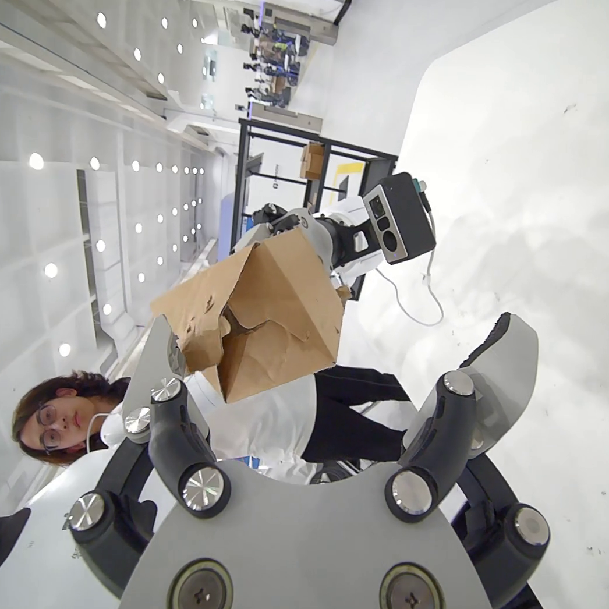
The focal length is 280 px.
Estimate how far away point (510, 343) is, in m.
0.09
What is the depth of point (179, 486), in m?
0.06
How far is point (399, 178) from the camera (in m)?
0.21
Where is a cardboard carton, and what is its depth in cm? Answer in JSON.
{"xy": [257, 321], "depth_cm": 15.9}
